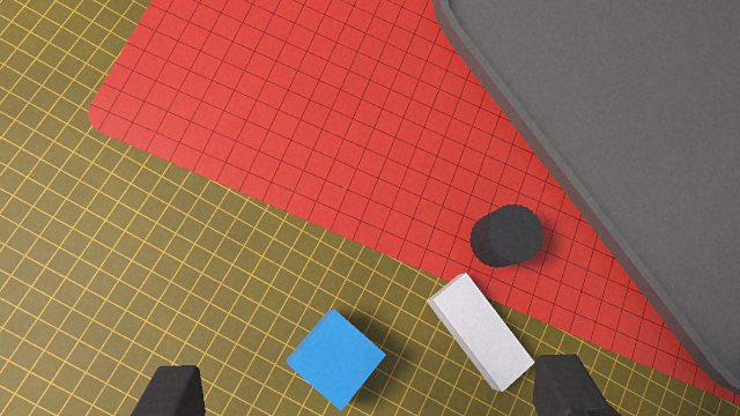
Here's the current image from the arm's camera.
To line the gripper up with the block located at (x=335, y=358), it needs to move 1.2 centimetres left.
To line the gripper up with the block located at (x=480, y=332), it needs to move 5.4 centimetres right.
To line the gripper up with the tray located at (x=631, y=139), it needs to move 14.8 centimetres right.
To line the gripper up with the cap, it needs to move 6.6 centimetres right.
